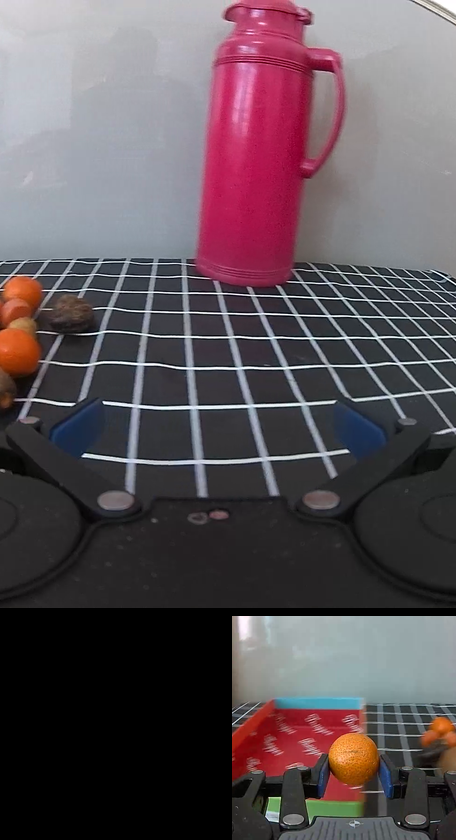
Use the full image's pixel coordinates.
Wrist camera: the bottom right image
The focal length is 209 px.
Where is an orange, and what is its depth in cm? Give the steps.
Pixel: (354, 759)
Endpoints: (334, 776), (373, 742)
Size in the image = sqrt((373 - 334)^2 + (776 - 742)^2) = 52 px
Actual size: about 3.2 cm
Depth = focal length * actual size / size in the image = 209 * 3.2 / 52 = 12.9 cm
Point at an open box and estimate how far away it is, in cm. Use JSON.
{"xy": [288, 737], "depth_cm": 35.2}
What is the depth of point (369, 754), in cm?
12.2
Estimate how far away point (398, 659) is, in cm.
50.4
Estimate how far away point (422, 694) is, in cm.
53.0
